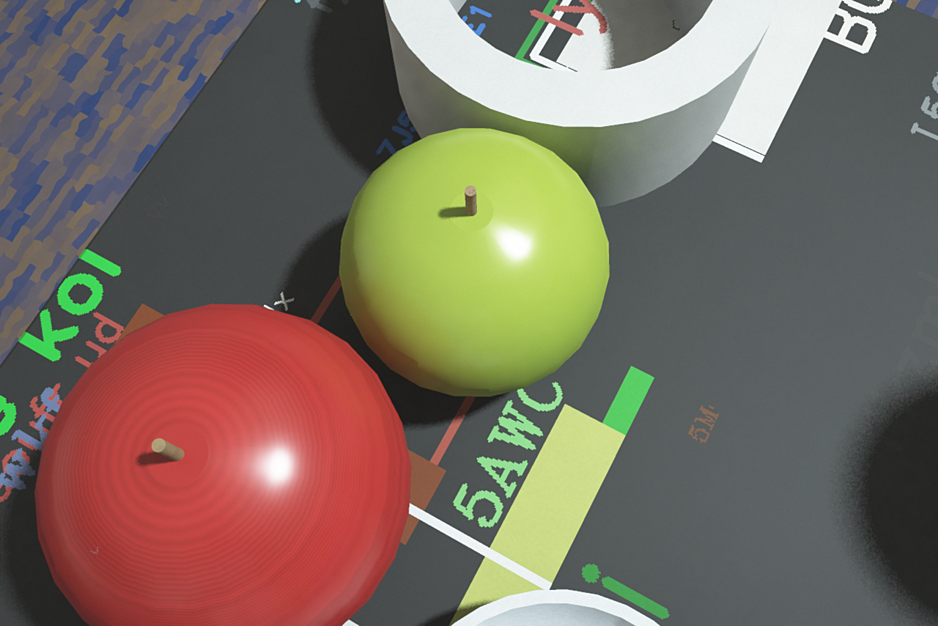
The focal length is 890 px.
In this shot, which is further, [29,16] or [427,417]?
[29,16]

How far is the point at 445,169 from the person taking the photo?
0.203m

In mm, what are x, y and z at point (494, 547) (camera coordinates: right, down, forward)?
(7, 62, 235)

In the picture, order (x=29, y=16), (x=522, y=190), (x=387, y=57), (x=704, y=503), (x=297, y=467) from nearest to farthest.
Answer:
(x=297, y=467)
(x=522, y=190)
(x=704, y=503)
(x=387, y=57)
(x=29, y=16)

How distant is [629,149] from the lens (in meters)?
0.233

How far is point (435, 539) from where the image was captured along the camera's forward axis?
0.236 m

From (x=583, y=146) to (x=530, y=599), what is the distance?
0.113 metres

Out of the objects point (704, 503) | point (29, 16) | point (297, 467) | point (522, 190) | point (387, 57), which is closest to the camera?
point (297, 467)

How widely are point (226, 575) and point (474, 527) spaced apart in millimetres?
84

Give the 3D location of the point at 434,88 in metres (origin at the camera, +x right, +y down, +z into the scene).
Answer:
(-0.009, -0.059, 0.233)

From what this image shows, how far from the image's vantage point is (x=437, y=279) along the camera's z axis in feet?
0.642

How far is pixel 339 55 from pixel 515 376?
0.437 ft

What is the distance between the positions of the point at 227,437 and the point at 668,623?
0.126 meters

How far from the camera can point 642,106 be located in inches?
8.71

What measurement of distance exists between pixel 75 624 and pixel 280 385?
0.107 metres

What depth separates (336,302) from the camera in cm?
25.8

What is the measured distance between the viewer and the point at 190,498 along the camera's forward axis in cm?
16.7

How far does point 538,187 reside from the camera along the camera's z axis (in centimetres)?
20.2

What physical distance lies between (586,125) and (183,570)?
136 mm

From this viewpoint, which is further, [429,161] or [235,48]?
[235,48]

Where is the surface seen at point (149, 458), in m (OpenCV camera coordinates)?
(-0.061, 0.028, 0.169)

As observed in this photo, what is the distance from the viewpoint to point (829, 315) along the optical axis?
25.3 centimetres
